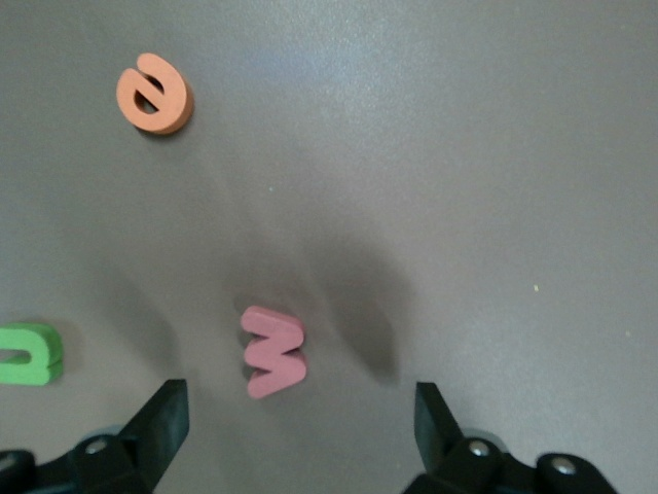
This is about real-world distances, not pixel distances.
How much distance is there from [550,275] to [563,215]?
0.024 meters

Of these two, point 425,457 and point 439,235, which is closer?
point 425,457

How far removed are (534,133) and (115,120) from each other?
0.531 feet

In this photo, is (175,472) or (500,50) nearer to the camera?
(500,50)

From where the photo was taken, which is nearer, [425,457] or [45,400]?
[425,457]

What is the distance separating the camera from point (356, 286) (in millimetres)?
161

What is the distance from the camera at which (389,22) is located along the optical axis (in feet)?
0.484

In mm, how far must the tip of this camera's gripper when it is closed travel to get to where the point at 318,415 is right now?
13

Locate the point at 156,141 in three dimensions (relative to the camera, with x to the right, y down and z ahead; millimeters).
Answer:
(-68, -41, 153)

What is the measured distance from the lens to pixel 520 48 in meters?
0.149

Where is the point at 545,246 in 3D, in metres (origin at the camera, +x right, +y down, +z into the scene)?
(0.086, -0.001, 0.159)

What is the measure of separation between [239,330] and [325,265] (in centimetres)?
4.5

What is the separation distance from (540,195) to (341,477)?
14.5cm

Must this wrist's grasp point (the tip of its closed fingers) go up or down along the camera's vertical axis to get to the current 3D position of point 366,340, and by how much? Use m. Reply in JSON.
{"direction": "up", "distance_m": 0.022}

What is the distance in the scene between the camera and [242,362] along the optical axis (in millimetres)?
165

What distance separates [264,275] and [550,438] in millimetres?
142

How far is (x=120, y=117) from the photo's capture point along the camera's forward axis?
0.152 meters

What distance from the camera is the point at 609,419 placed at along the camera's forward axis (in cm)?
17.0

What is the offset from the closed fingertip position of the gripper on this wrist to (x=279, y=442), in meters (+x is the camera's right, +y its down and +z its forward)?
(-0.012, 0.023, 0.007)

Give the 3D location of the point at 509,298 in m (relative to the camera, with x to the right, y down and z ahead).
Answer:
(0.073, 0.021, 0.162)

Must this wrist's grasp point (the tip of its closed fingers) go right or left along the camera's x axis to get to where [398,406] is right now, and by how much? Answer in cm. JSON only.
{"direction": "right", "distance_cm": 3.9}

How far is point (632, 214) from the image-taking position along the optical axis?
15.8 centimetres

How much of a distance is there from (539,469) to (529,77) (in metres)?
0.133

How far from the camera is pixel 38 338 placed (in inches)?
6.18

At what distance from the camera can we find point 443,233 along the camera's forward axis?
158 mm
